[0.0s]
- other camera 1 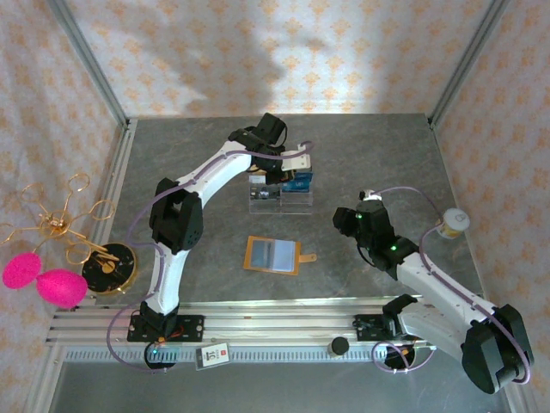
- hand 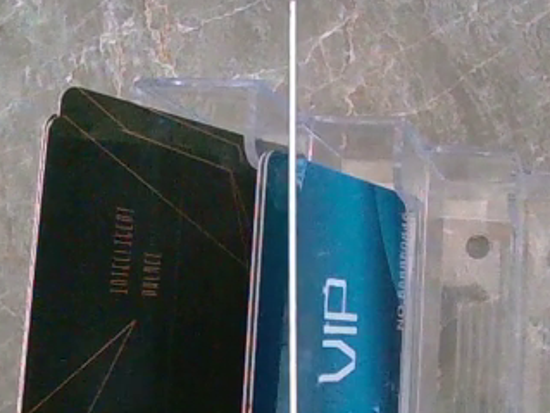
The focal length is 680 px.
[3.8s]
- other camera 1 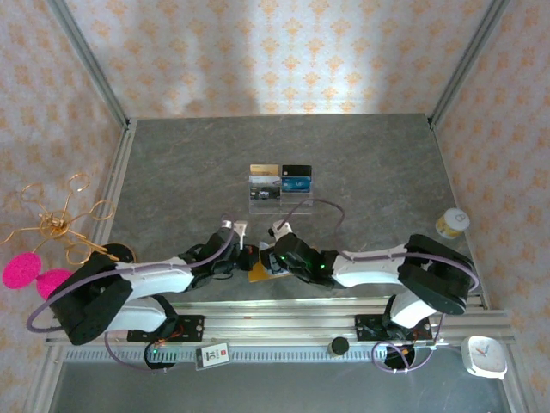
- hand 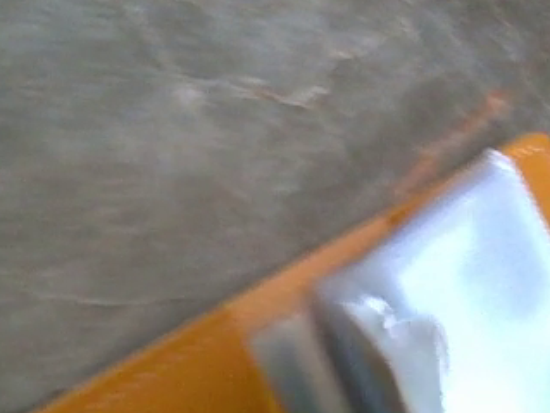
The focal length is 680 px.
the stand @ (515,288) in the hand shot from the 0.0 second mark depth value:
19.6 cm
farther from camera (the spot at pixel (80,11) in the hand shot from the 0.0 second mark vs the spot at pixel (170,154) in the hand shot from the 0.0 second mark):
the spot at pixel (80,11) in the hand shot from the 0.0 second mark
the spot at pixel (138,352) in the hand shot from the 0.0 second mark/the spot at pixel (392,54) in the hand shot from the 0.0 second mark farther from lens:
the spot at pixel (392,54) in the hand shot from the 0.0 second mark
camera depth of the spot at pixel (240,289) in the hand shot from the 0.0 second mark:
13.0 cm
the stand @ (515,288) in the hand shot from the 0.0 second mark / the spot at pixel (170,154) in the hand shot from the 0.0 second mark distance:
12.0 cm
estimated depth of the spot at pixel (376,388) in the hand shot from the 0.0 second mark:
14.1 cm
